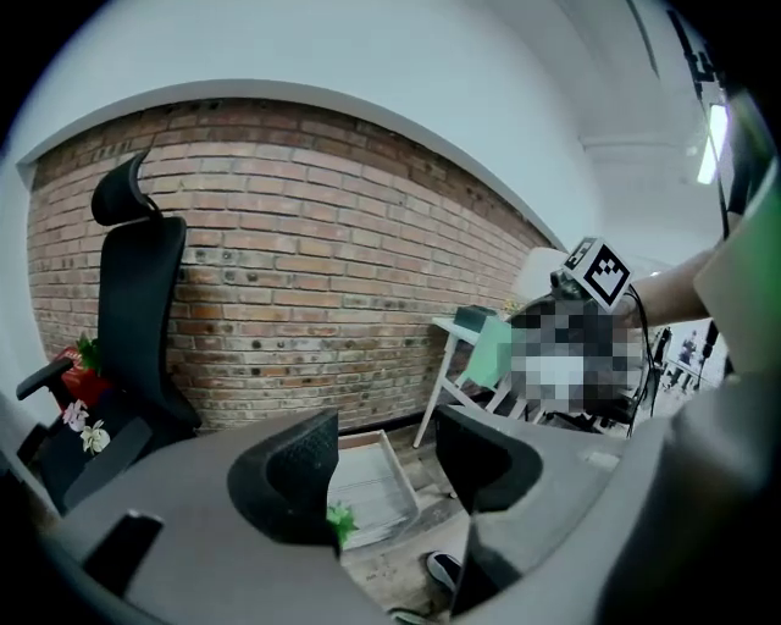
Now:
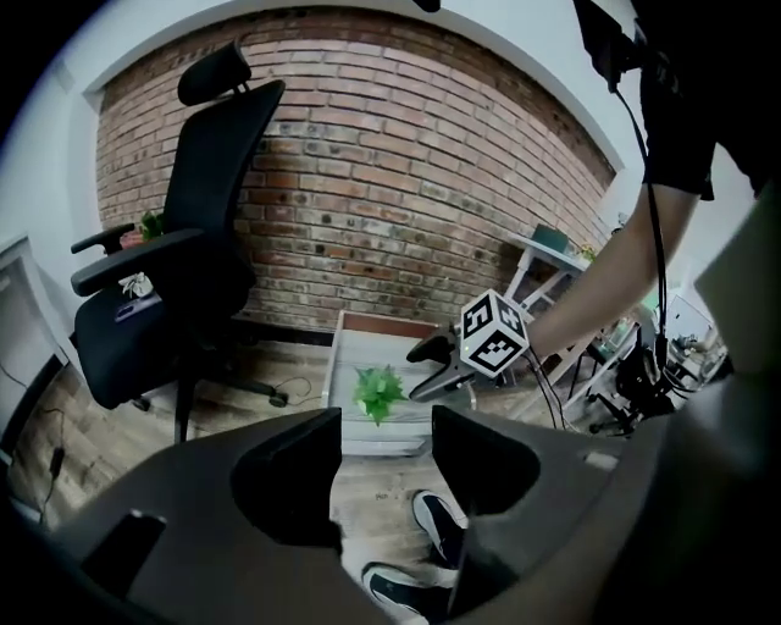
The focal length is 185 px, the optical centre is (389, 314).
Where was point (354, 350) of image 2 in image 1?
hidden
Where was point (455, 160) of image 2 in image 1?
[373, 267]
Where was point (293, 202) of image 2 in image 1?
[220, 331]
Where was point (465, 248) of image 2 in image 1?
[395, 341]
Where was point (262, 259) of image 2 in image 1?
[202, 384]
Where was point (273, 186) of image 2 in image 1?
[199, 317]
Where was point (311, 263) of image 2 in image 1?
[250, 384]
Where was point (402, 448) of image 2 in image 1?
[377, 535]
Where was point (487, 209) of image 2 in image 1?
[409, 303]
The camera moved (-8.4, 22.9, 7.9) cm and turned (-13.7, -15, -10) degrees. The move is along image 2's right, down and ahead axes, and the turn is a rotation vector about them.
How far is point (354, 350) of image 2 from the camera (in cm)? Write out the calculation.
In image 1: hidden, so can't triangulate
Estimated depth ≈ 49.5 cm
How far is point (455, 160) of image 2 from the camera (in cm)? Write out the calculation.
In image 1: (373, 267)
Lens distortion: too large to triangulate
Estimated depth ≈ 53.6 cm
